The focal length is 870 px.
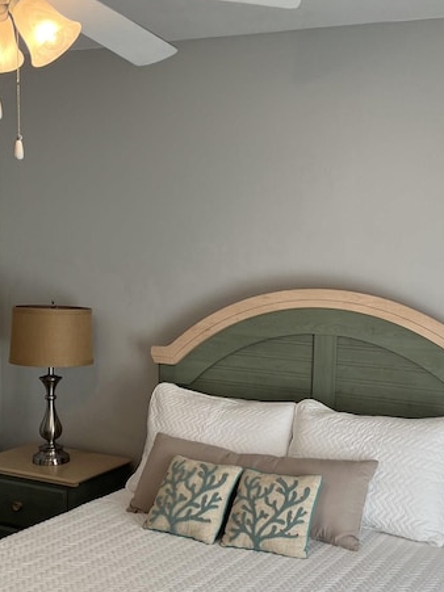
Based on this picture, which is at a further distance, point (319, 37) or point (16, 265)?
point (16, 265)

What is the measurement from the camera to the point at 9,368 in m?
4.27

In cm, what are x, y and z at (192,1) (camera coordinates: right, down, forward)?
(-10, -101, 310)

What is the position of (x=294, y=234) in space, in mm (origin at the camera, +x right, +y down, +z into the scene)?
(293, -245, 3493)

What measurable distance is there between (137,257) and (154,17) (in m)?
1.03

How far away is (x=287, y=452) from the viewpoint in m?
3.14

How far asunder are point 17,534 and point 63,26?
5.57 ft

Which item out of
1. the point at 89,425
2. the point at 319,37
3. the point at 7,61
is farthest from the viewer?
the point at 89,425

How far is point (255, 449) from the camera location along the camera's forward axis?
10.4 ft

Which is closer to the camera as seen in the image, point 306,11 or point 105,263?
point 306,11

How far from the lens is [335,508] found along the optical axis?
279cm

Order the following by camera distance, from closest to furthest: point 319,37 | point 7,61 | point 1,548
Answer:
point 7,61
point 1,548
point 319,37

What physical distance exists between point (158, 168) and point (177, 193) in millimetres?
145

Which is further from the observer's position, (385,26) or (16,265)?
(16,265)

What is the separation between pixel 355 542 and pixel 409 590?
0.35 metres

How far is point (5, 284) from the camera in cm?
425

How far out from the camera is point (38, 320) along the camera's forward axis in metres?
3.67

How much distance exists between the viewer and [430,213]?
3.20 meters

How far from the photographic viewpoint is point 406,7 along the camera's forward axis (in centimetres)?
306

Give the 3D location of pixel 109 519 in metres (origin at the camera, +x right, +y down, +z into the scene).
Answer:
(-0.40, 0.80, 3.08)

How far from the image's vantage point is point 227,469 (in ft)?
9.66

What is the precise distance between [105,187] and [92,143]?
8.0 inches

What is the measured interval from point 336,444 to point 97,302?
4.75 feet
